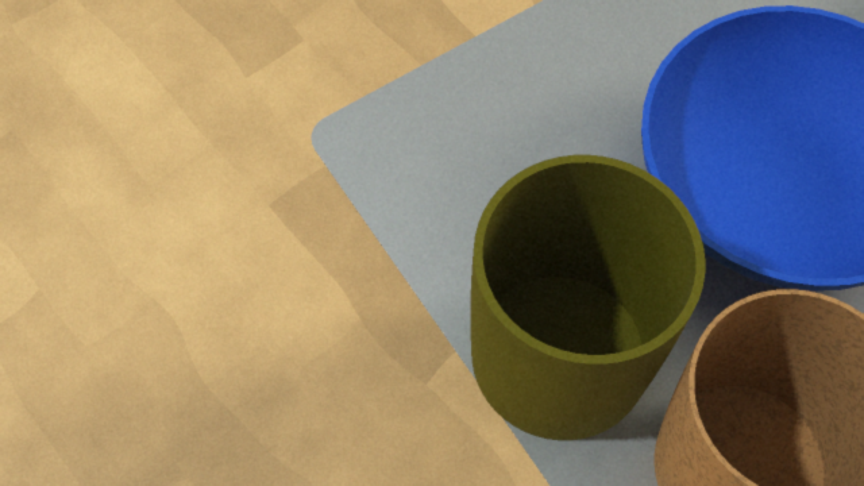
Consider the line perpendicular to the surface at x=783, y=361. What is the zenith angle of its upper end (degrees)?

87

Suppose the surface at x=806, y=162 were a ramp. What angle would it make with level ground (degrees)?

0

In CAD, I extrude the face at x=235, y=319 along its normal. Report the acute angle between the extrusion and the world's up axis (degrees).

0

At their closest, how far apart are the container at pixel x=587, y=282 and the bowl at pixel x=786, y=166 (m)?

0.024

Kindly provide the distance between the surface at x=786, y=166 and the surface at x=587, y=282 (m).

0.111

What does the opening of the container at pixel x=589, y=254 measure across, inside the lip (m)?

0.075

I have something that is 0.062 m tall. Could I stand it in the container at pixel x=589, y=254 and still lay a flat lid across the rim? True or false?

True.

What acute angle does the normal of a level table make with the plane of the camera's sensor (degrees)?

64

